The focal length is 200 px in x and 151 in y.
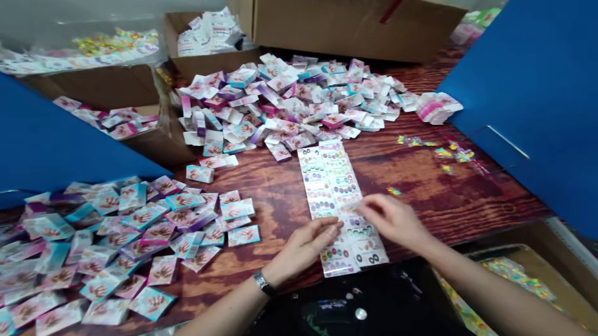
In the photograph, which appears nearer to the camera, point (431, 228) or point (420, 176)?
point (431, 228)

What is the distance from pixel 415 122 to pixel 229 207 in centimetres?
62.4

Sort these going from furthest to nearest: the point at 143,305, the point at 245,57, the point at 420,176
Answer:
1. the point at 245,57
2. the point at 420,176
3. the point at 143,305

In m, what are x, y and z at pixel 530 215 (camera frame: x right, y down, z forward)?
(0.554, 0.152, 0.442)

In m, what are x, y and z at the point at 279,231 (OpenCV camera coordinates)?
(-0.041, 0.178, 0.429)

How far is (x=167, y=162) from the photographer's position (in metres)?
0.49

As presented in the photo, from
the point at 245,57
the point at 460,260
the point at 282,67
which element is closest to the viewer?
the point at 460,260

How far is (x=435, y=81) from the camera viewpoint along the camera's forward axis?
733 mm

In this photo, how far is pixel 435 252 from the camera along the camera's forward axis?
0.27m

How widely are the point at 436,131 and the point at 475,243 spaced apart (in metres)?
0.48

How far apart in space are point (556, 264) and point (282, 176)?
108.1 cm

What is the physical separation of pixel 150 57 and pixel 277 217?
72.4cm

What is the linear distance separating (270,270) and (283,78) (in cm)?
56.5

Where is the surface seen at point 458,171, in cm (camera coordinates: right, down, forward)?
(43.2, 1.3, 51.4)

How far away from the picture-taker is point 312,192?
0.45 metres

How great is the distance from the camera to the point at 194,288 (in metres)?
0.38

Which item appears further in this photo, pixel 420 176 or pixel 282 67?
pixel 282 67

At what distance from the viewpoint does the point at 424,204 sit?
1.507ft

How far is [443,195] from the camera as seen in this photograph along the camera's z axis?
47.3 cm

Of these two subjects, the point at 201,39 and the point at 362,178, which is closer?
the point at 362,178

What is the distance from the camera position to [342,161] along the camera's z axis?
49.7 cm

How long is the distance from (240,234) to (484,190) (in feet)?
1.97

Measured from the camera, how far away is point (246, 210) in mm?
404
